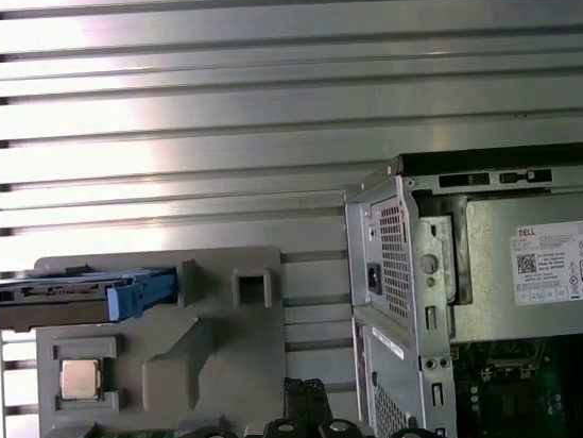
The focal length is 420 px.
Camera distance of the disk seen at (x=80, y=298) in meters? 0.217
Need depth of the point at (x=173, y=283) from the camera. Report lengths in meters. 0.325
How much distance separates the camera from the point at (x=75, y=32) in meters? 0.380
Guess how far the point at (x=74, y=396) is from the lens. Report lengths in meters. 0.342
